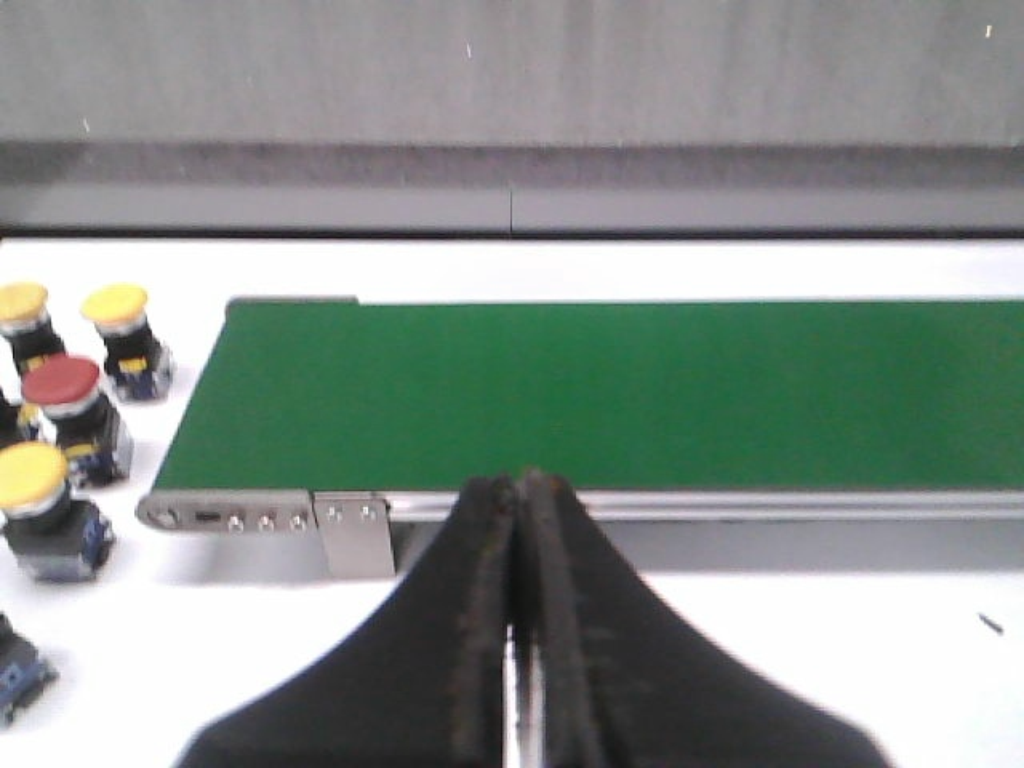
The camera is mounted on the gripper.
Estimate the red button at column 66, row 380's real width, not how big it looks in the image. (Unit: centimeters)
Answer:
Approximately 3.7 centimeters.
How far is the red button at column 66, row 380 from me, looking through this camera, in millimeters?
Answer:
414 millimeters, roughly.
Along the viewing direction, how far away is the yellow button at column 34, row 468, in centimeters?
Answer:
The yellow button at column 34, row 468 sits about 36.9 centimeters away.
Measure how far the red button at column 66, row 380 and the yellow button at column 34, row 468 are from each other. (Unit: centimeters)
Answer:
~6.0 centimeters
